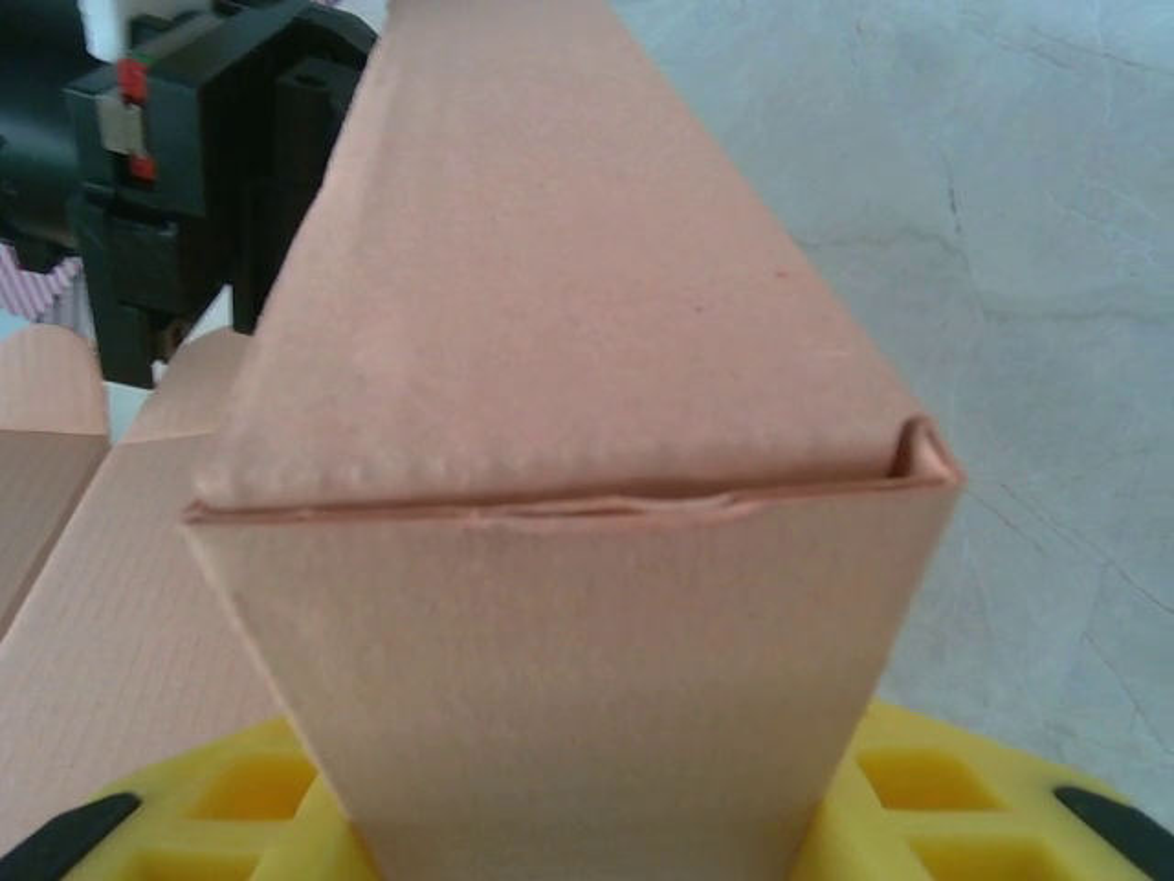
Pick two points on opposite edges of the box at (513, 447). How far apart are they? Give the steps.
Actual size ≈ 5.0 cm
Endpoints: (255, 338), (904, 614)
Apparent size = √((904 - 255)² + (614 - 338)²) = 705 px
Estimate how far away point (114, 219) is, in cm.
12.5
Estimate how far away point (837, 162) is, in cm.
25.1
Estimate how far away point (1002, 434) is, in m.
0.191
